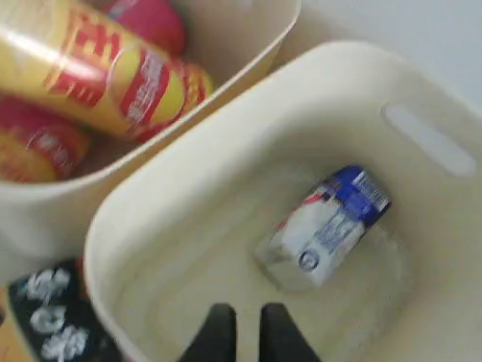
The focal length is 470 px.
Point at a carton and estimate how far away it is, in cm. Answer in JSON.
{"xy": [327, 226], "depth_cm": 32.7}
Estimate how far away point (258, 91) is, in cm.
26.7
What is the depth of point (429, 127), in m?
0.320
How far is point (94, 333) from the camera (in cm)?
29.2
